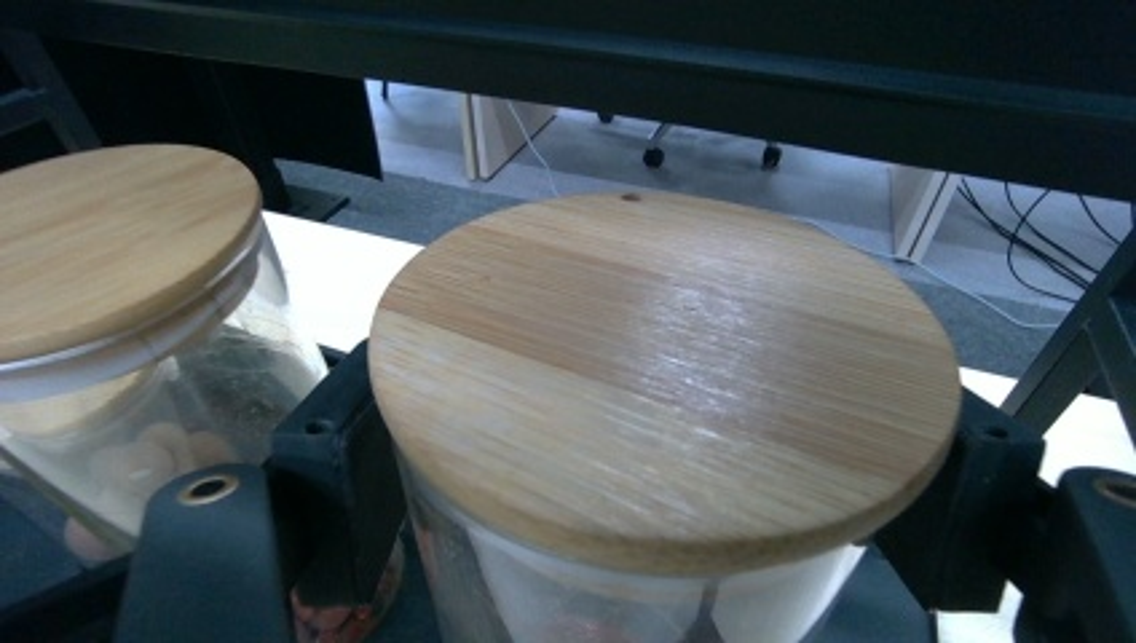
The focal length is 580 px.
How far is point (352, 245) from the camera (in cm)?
40.1
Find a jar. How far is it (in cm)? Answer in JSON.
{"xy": [159, 357], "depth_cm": 10.5}
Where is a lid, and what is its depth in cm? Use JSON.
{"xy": [665, 376], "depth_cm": 6.4}
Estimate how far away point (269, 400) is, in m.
0.13
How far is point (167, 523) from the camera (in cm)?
5.9
